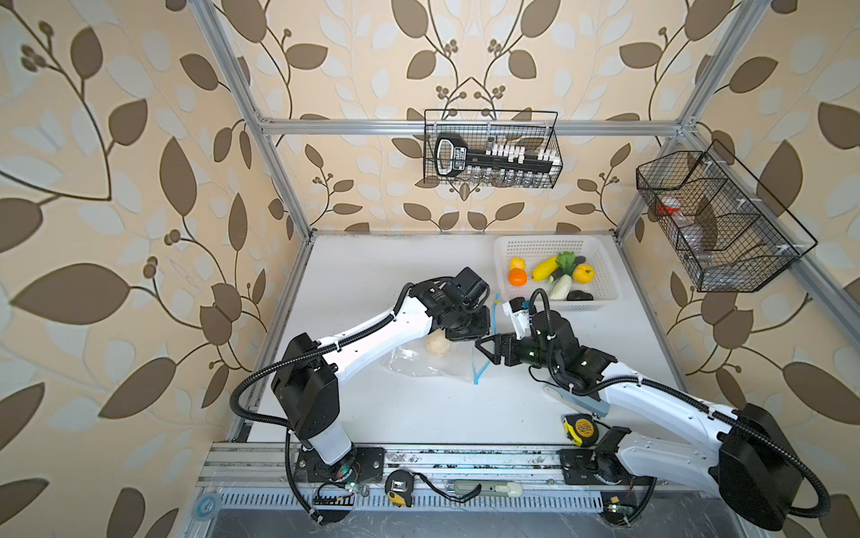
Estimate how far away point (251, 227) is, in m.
0.933
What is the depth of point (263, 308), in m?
0.979
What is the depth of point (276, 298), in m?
1.078
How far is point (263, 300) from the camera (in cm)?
99.2
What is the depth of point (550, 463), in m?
0.770
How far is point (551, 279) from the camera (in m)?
1.067
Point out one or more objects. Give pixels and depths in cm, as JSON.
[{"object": "red item in wire basket", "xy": [671, 206], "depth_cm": 82.3}, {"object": "dark eggplant toy", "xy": [574, 294], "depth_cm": 99.0}, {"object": "yellow black tape measure", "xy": [581, 428], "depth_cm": 77.8}, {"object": "aluminium frame", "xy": [775, 224], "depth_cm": 66.9}, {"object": "yellow orange with green stem", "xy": [584, 273], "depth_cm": 104.2}, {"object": "black tool in wire basket", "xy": [451, 163], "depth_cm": 87.6}]
